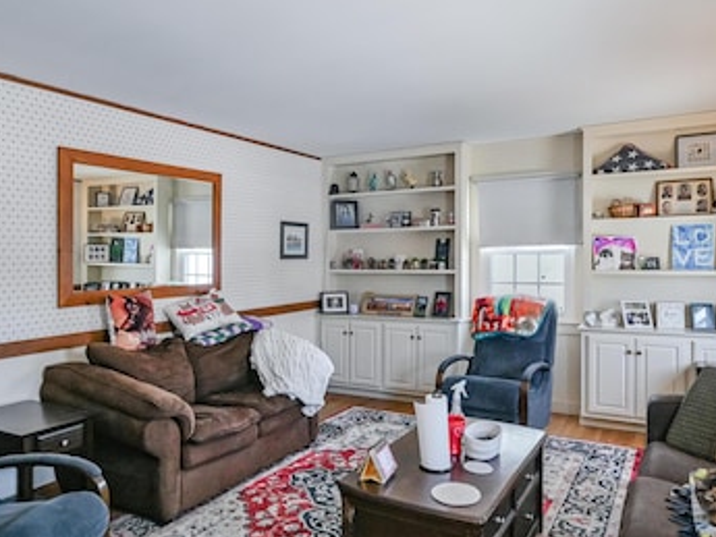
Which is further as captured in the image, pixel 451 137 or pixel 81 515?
pixel 451 137

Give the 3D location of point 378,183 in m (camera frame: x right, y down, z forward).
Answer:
(0.20, -0.85, 5.51)

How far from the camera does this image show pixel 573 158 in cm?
462

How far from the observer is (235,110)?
3.81 metres

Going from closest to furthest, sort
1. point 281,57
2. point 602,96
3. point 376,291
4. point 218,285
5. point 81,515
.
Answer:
point 81,515, point 281,57, point 602,96, point 218,285, point 376,291

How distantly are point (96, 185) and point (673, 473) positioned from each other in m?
3.52

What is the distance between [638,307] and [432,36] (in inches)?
114

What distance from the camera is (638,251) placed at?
4363 mm

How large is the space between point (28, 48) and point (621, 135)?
4088mm

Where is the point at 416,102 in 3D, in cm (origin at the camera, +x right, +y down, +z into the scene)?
(39, -111, 368)

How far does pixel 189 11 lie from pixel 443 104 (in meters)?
1.94

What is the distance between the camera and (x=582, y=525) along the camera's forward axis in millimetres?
2705

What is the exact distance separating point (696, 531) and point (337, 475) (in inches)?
78.0

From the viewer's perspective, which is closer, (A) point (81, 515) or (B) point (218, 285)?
(A) point (81, 515)

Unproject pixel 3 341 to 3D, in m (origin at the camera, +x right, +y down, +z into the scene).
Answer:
(-1.95, 0.40, 2.99)

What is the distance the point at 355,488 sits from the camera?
2.05 m

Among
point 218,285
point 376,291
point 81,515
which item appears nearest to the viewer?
point 81,515

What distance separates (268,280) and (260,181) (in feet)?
2.93

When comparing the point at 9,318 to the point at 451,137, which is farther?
the point at 451,137

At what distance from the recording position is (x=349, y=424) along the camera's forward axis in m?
4.38

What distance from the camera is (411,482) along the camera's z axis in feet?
6.95

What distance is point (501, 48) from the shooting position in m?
2.72

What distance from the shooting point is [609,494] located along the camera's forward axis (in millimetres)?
3028
